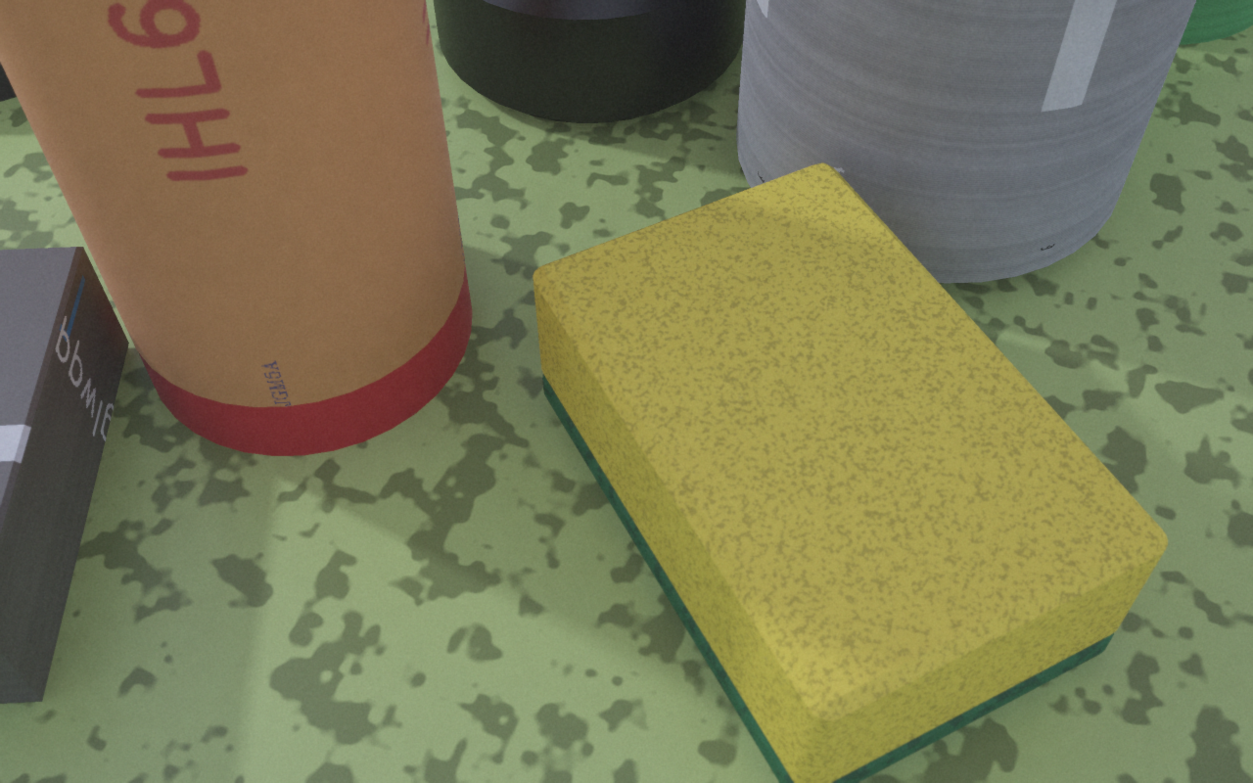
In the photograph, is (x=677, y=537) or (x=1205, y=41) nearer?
(x=677, y=537)

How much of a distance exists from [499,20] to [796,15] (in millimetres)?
74

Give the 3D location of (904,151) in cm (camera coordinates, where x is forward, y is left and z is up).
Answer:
(23.5, -5.0, 4.3)

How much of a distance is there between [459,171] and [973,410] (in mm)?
135

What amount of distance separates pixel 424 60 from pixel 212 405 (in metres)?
0.074

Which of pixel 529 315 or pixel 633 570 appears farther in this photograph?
pixel 529 315

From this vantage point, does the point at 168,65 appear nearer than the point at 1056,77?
Yes

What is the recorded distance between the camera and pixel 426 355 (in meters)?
0.239

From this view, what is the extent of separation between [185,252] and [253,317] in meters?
0.016

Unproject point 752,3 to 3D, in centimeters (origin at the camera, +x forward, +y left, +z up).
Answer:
(24.9, -2.4, 7.4)

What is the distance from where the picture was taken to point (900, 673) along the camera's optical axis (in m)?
0.176

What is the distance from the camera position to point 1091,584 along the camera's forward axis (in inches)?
7.29

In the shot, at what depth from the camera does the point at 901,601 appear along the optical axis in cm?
18.2

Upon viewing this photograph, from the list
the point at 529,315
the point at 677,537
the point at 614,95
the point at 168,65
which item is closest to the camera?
the point at 168,65

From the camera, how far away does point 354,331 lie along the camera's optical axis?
22.0 cm

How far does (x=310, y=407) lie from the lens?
0.756 ft

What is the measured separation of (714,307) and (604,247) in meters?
0.023

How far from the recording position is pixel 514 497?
0.769ft

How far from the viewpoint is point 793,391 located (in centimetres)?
20.5

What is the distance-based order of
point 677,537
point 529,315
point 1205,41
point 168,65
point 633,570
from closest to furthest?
point 168,65 < point 677,537 < point 633,570 < point 529,315 < point 1205,41

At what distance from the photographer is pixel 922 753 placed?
20.4cm

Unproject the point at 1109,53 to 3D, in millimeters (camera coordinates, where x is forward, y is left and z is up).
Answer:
(219, -81, 57)

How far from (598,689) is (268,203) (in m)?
0.092
